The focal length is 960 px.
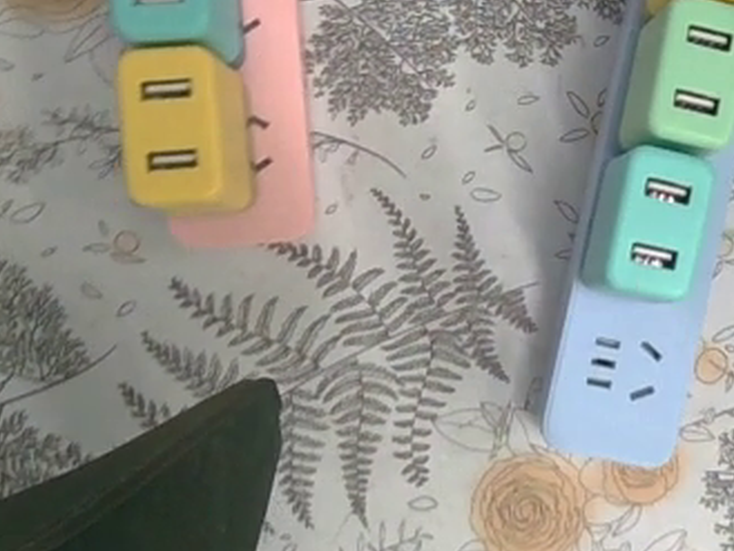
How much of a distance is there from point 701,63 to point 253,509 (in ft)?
0.570

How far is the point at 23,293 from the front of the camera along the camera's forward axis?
0.333 m

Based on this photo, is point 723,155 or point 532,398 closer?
point 723,155

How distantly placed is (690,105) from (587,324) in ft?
0.256

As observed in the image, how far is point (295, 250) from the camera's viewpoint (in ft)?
1.074

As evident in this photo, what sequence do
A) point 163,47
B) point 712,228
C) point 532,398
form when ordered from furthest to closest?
point 532,398 → point 712,228 → point 163,47

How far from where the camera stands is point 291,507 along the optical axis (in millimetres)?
327

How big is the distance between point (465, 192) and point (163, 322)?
10.7cm

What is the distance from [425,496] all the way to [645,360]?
8.8 cm

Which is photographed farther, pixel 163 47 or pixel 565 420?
pixel 565 420

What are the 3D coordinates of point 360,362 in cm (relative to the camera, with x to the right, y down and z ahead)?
(-0.1, 2.9, 32.6)

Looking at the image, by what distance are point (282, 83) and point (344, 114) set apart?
0.033 meters

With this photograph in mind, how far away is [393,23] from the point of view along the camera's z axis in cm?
32.6

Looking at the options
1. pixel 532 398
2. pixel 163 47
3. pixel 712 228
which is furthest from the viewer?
pixel 532 398

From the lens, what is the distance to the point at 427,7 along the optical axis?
325mm

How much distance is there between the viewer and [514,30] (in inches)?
12.73

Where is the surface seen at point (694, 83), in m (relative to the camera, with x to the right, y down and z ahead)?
(0.087, -0.052, 0.246)

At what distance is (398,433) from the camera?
32.5cm

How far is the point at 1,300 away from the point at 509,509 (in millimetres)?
178

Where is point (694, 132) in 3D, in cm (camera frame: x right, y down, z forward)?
(8.7, -3.8, 24.6)

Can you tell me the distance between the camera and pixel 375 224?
1.068 ft

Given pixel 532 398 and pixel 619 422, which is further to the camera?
pixel 532 398

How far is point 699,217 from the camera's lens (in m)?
0.246
